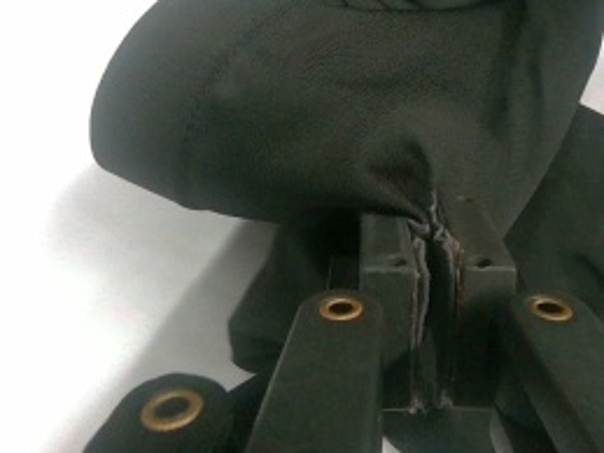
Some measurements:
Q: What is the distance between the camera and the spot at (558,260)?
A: About 197 mm.
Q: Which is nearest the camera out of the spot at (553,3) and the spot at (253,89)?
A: Looks like the spot at (253,89).
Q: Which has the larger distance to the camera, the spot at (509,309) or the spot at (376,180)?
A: The spot at (376,180) is further away.
